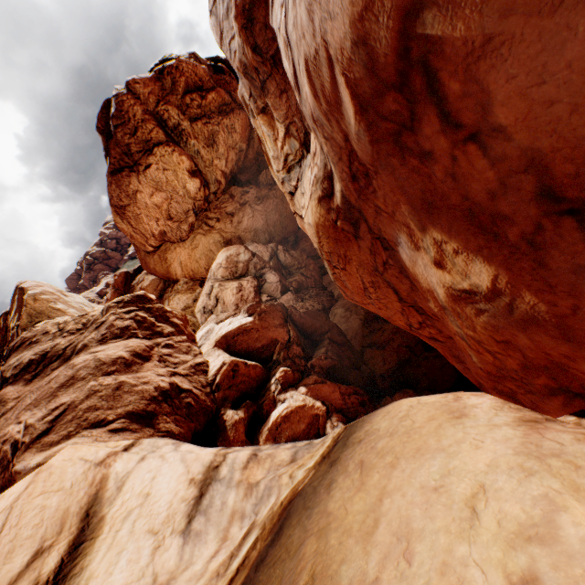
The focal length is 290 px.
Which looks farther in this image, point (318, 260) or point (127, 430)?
point (318, 260)

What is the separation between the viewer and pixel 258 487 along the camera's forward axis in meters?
3.12

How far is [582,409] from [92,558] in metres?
7.83

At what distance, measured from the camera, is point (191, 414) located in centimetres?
1577

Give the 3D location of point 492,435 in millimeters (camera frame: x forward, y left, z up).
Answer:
(2117, -1446, -1035)

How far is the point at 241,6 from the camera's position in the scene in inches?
372

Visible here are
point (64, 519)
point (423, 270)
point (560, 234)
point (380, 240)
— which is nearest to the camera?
point (64, 519)

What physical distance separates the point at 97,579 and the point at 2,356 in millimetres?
44346

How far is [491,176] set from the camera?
4.04 meters

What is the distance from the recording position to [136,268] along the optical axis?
4888cm

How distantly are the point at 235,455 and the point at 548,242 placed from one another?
5.02 m

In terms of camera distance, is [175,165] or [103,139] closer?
[175,165]

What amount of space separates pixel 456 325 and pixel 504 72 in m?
5.45

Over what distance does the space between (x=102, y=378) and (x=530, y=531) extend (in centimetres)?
1842

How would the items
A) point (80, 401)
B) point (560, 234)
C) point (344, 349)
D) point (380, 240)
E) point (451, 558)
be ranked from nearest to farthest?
point (451, 558) → point (560, 234) → point (380, 240) → point (80, 401) → point (344, 349)

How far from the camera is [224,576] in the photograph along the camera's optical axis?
235 centimetres

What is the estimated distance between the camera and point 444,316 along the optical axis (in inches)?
290

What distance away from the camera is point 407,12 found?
10.8ft

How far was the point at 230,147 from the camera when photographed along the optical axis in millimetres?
32469

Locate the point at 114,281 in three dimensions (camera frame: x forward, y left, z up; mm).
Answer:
(45969, 27940, 1652)

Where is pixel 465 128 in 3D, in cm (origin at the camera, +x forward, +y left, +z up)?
(373, -221, 209)

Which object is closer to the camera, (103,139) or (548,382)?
(548,382)

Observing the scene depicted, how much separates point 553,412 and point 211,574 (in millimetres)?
7115
